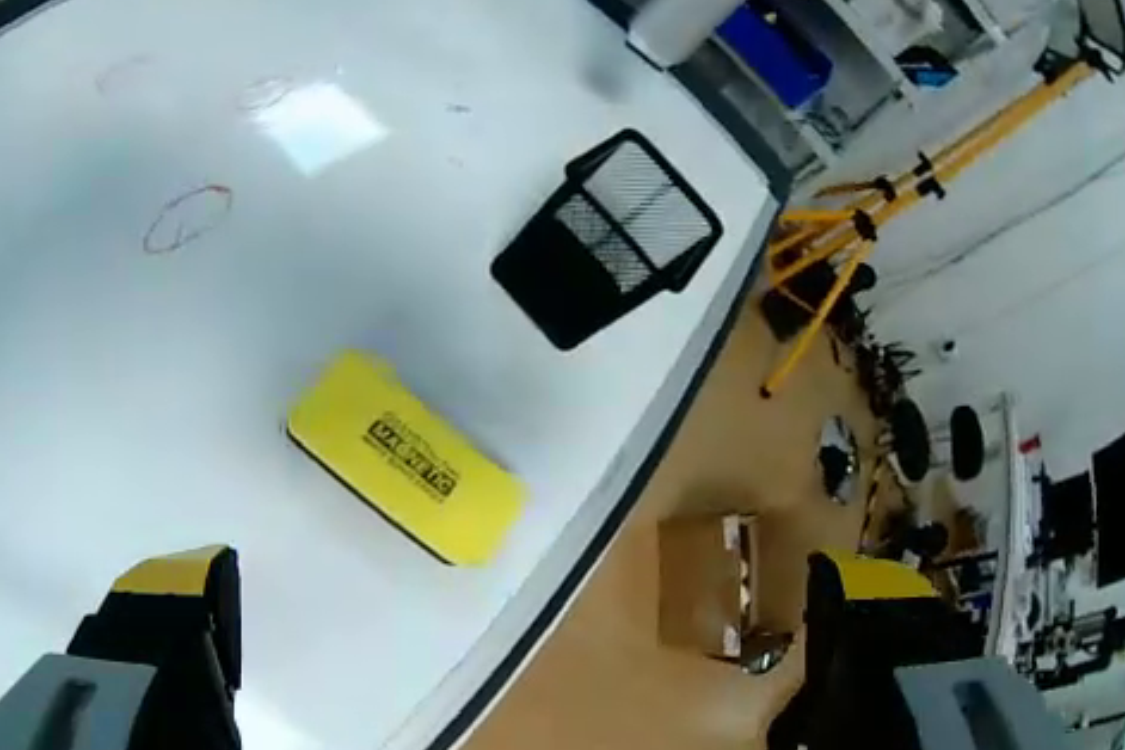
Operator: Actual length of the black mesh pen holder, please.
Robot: My estimate is 0.12 m.
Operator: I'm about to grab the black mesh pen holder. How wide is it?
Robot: Roughly 0.07 m.
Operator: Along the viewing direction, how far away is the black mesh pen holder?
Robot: Its depth is about 0.27 m.
